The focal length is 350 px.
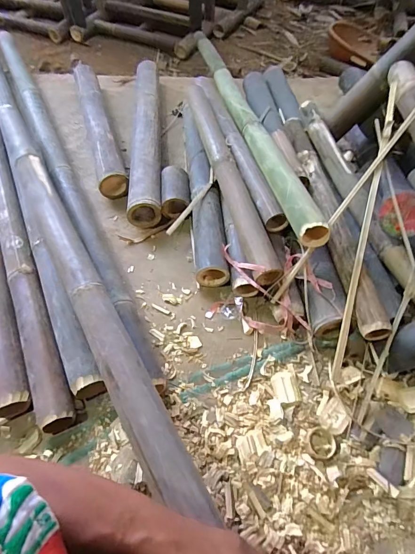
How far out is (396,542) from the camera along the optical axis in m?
0.510

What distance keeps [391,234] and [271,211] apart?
0.789 feet

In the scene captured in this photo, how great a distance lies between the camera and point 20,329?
0.650m

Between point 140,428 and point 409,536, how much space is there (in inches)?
16.80

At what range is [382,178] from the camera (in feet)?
2.231

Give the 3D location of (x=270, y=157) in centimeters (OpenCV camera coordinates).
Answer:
(14.2, -26.8, 78.6)

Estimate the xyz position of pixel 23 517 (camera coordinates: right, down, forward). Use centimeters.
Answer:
(-12.7, 16.6, 24.3)

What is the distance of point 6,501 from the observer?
0.240 meters

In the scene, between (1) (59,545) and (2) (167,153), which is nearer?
(1) (59,545)

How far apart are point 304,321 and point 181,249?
0.332 metres

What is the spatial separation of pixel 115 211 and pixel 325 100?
850mm

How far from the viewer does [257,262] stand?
689 mm

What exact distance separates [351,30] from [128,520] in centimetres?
242.0

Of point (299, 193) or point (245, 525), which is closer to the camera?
point (245, 525)

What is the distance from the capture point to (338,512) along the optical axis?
1.719 ft

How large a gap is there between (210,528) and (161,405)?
0.179 m

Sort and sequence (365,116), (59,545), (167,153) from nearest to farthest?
(59,545) < (365,116) < (167,153)

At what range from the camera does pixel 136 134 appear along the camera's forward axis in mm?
1004

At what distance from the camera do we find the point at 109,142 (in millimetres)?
963

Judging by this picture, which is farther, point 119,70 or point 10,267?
point 119,70

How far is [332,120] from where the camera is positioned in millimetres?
914

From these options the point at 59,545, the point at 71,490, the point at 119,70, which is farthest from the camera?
the point at 119,70

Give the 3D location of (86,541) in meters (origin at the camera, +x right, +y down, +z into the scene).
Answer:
(-0.095, 0.209, 0.277)
